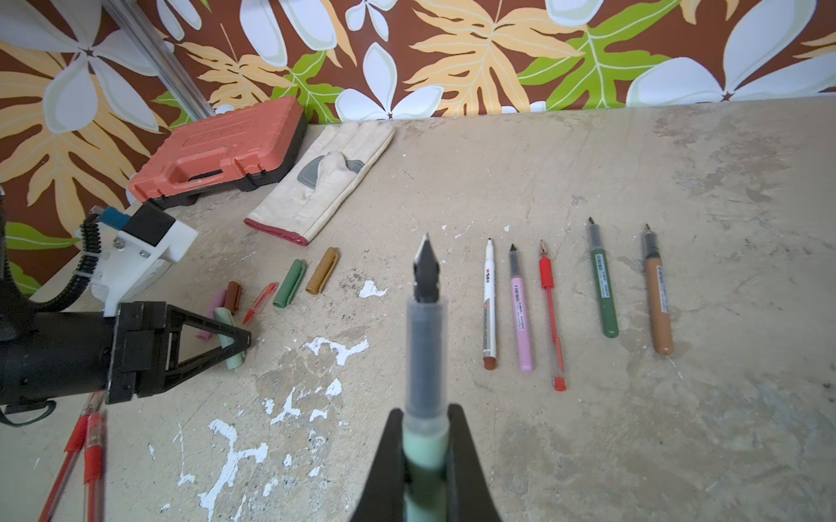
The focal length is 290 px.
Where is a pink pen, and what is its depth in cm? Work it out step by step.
Location: (518, 289)
Edges: (513, 244), (527, 373)
Size in the image = √((527 − 513)² + (373 − 244)²) = 130 px
True size ≈ 12.0 cm
Distance from the camera = focal length × true size ÷ size in the image = 290 × 12.0 ÷ 130 = 26.8 cm
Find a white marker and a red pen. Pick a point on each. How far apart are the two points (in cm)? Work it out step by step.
White marker: at (489, 334), depth ≈ 25.0 cm
Red pen: at (547, 278), depth ≈ 27.0 cm
Offset in the image plane ≈ 7.3 cm
Depth offset = 27.0 − 25.0 = 2.0 cm
Straight-line distance = √(offset in the image plane² + depth offset²) = √(7.3² + 2.0²) = 7.6 cm
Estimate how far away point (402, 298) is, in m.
0.302
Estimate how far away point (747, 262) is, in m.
0.248
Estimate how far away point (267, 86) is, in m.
0.599
